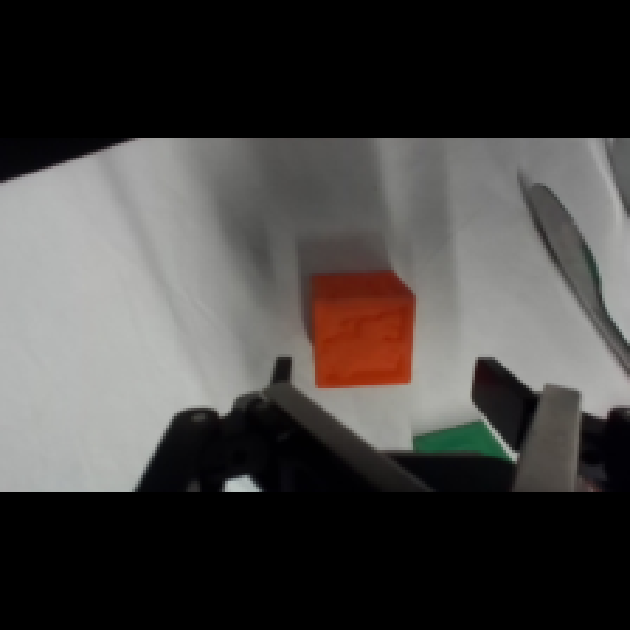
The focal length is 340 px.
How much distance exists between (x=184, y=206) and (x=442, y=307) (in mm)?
183

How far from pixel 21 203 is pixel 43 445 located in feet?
0.59

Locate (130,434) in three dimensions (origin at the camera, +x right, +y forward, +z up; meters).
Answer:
(-0.143, 0.262, -0.089)

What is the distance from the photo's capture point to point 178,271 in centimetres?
22.3

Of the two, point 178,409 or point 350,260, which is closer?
point 350,260

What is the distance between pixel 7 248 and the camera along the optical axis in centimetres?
21.5

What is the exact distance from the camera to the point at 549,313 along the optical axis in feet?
0.79

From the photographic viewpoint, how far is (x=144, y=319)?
0.23 metres

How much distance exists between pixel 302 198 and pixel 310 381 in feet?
0.42

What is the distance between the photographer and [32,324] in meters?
0.23

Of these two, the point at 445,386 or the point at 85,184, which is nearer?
the point at 85,184

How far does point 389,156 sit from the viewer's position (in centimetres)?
20.6

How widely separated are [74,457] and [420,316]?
287mm

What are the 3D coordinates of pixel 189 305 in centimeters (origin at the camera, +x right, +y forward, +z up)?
(-8.6, 23.1, 1.0)

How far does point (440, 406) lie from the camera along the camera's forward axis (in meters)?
0.26

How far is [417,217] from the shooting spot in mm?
218

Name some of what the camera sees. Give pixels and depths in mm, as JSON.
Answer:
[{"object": "red cube", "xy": [361, 327], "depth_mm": 188}, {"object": "table", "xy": [170, 282], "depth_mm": 226}]

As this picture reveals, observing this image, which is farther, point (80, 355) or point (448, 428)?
point (448, 428)
